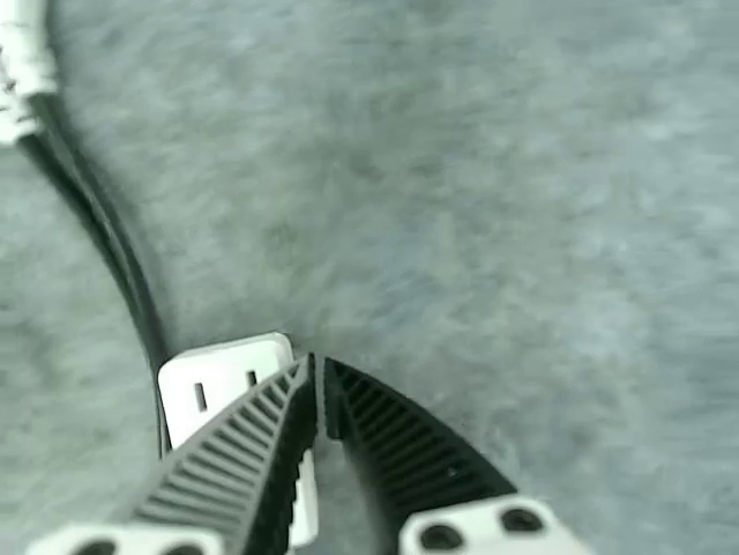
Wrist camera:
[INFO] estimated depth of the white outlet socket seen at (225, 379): 13.1 centimetres
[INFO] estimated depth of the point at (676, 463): 15.2 centimetres
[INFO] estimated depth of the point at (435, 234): 14.0 centimetres
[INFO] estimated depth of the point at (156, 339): 13.9 centimetres
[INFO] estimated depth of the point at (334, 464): 14.4 centimetres
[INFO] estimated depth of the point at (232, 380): 13.1 centimetres
